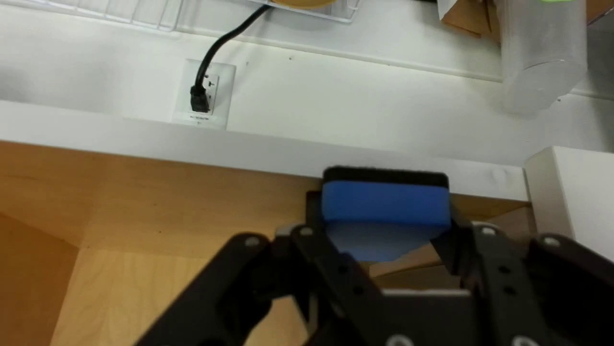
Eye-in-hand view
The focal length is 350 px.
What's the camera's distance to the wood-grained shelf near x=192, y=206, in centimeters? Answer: Close to 22.0 centimeters.
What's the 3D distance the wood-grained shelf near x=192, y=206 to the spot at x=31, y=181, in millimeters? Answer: I'd say 87 millimeters.
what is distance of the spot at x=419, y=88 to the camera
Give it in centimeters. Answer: Approximately 58.3 centimeters.
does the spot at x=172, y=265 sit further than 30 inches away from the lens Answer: No.
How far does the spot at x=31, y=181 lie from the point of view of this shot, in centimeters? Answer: Looks like 19.7 centimeters.
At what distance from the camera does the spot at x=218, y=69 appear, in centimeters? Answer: Maybe 53.8 centimeters.
